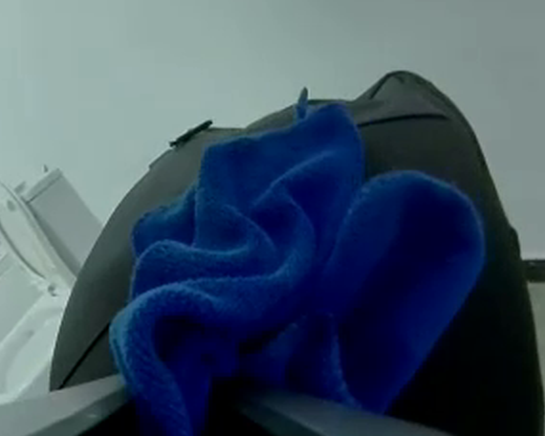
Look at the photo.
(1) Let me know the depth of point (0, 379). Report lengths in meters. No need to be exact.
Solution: Roughly 0.52m from the viewpoint.
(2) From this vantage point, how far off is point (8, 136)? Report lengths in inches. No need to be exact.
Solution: Close to 41in.
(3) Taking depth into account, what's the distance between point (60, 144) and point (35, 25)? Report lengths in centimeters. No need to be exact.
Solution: Just about 50cm.
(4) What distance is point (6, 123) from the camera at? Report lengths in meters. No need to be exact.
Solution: Depth: 0.99m.
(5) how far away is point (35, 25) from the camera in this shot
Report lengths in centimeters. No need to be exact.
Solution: Roughly 65cm from the viewpoint.
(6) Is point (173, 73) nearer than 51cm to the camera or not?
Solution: no
